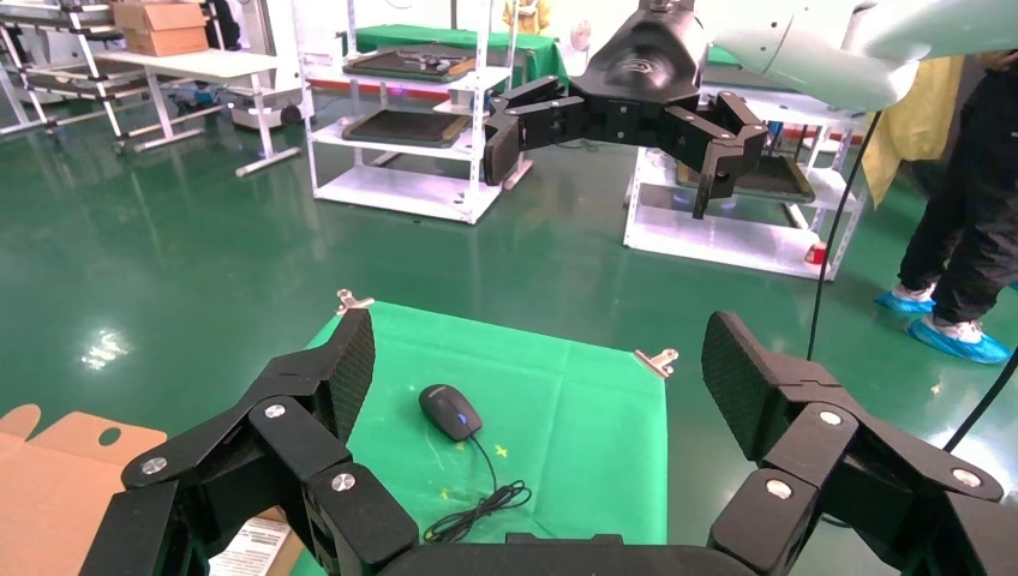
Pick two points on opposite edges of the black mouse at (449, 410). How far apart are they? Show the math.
Real size ≈ 5.5 cm
Edge pixels: (435, 425), (464, 396)
Apparent size = √((464 − 435)² + (425 − 396)²) = 41 px
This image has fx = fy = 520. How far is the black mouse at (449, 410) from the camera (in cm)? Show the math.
Depth = focal length × real size / apparent size = 520 × 5.5 / 41 = 69.8 cm
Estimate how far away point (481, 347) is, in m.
0.894
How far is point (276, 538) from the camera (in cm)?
59.0
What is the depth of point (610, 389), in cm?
82.7
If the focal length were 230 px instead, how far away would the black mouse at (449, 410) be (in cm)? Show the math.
Depth = focal length × real size / apparent size = 230 × 5.5 / 41 = 30.9 cm
